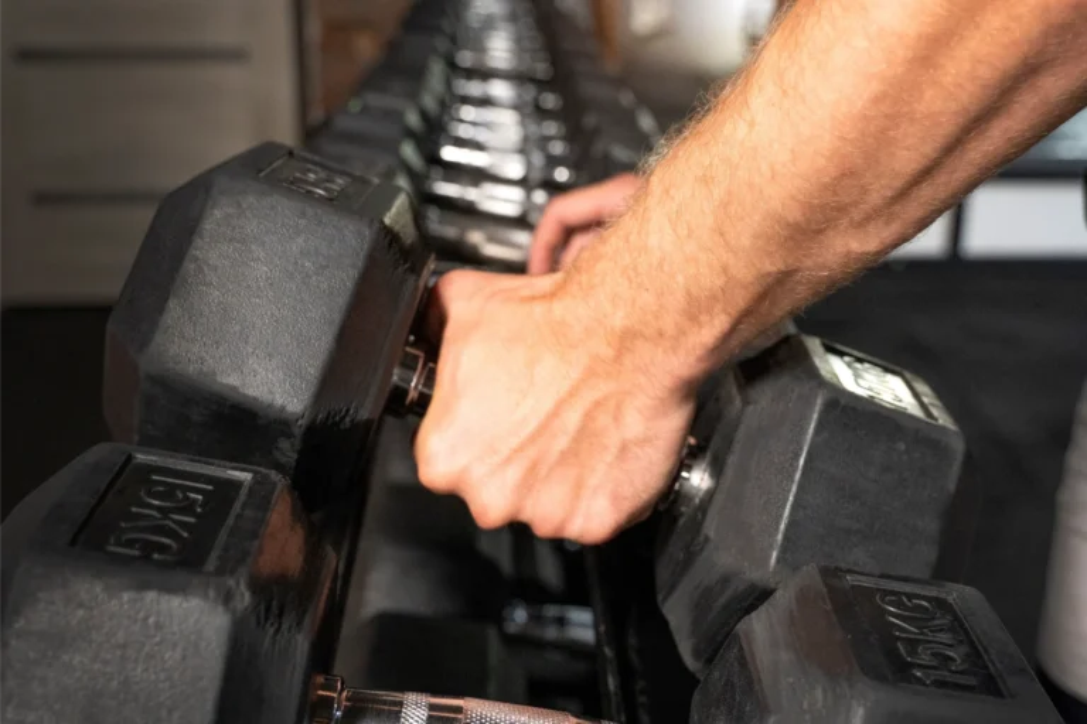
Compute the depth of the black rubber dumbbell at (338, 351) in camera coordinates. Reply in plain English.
From the lens, the black rubber dumbbell at (338, 351) is about 59.9 centimeters away.
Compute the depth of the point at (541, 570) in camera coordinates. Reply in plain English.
From the lens, the point at (541, 570) is about 87.7 centimeters away.
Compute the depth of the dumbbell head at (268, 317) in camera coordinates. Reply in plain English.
From the lens, the dumbbell head at (268, 317) is about 59.2 centimeters away.
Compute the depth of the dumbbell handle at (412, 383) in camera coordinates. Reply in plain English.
From the lens, the dumbbell handle at (412, 383) is about 64.7 centimeters away.
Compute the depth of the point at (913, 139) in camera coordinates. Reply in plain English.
From the lens, the point at (913, 139) is about 51.0 centimeters away.
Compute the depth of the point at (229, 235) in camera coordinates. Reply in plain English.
From the lens, the point at (229, 235) is about 59.2 centimeters away.
